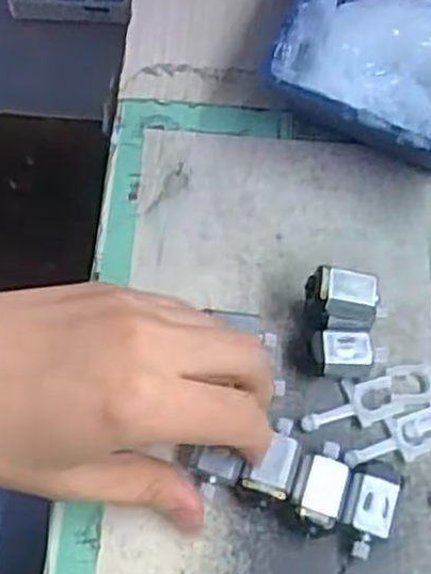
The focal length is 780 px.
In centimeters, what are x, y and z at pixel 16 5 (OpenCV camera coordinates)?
(-23.6, -33.3, 92.4)

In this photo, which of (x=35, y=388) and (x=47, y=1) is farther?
(x=47, y=1)

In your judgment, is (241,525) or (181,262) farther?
(181,262)

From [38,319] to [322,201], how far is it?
6.34 inches

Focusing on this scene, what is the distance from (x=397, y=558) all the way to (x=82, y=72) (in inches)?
29.97

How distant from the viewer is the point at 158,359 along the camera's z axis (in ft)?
0.798

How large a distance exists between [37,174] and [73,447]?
0.578 metres

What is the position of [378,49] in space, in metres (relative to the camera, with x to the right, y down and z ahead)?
(0.078, -0.114, 0.367)

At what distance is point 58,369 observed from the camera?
237mm

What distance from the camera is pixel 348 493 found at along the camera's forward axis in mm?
287

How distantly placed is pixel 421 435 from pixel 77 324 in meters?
0.146

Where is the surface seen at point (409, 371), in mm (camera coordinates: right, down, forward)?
(80, 35, 322)

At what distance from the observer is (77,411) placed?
0.233m

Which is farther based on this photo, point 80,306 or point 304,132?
point 304,132

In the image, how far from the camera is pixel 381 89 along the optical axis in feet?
1.212

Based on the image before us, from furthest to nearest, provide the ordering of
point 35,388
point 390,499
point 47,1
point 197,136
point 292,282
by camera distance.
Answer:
point 47,1 > point 197,136 > point 292,282 > point 390,499 > point 35,388

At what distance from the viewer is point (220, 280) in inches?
13.55

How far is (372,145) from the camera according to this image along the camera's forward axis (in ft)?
1.214

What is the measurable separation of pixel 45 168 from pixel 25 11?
0.266 meters

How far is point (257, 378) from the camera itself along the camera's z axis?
26.5 cm

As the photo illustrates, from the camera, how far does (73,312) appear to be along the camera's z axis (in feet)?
0.831

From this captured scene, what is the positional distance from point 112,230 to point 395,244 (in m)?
0.128

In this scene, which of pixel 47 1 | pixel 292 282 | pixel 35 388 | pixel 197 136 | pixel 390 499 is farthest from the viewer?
pixel 47 1
